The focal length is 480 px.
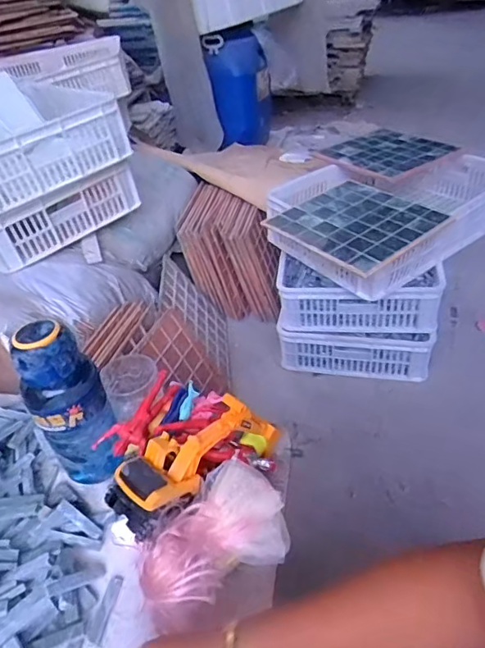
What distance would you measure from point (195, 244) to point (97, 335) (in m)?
0.532

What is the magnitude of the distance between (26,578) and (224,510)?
0.259m

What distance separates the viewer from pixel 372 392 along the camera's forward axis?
137.9 cm

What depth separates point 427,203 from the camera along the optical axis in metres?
1.606

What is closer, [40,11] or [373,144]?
[373,144]

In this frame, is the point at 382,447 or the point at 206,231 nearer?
the point at 382,447

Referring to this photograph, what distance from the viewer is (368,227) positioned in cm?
118.7

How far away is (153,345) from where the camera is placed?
3.873 feet

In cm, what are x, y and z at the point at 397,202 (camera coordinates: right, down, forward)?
(40.9, -32.0, 127.3)

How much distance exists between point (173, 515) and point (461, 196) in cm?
139.6

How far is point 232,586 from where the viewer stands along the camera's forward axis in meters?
0.532

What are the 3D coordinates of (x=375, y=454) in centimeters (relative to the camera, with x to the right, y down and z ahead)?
(32.8, 32.2, 119.2)

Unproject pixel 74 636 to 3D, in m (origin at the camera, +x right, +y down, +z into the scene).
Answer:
(-0.175, 0.326, 0.503)

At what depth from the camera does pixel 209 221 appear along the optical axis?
1543 millimetres

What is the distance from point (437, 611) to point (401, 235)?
891mm

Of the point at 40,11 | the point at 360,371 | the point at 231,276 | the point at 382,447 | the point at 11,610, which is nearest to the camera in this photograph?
the point at 11,610

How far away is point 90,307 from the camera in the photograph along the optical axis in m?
1.182

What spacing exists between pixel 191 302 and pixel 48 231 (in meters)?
0.476

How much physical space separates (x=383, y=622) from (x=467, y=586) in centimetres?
7.3

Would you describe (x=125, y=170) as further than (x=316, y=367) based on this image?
No

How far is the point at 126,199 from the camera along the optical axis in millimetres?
1351

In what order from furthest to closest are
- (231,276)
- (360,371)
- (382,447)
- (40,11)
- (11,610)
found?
(40,11) > (231,276) > (360,371) > (382,447) > (11,610)

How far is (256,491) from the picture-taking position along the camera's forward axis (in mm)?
500
